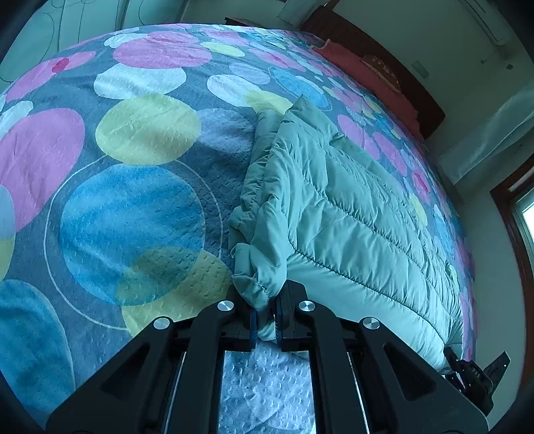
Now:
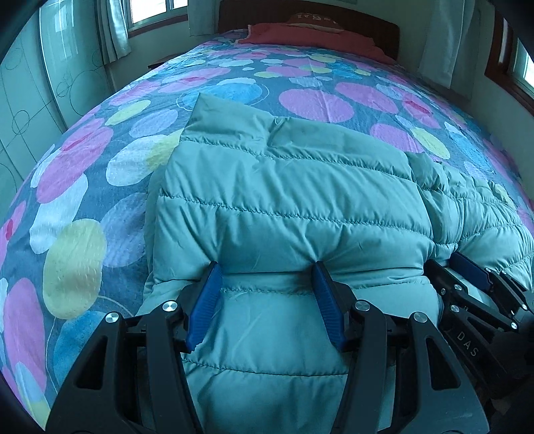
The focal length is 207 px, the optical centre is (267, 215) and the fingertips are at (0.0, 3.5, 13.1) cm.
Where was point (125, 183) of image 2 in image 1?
[225, 99]
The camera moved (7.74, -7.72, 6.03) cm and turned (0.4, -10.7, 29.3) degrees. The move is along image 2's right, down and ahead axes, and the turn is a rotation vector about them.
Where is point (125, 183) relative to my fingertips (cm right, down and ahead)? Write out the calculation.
In image 1: (225, 99)
Lens distortion: too large to triangulate
Estimated depth ~ 18.2 cm
Right of the camera ~ -15.2 cm
Down from the camera ~ -3.5 cm
Offset = (right, down, depth) - fingertips = (-15.2, -3.5, 18.2) - (0.0, 3.5, 13.1) = (-15.2, -7.0, 5.1) cm
Between the fingers? no
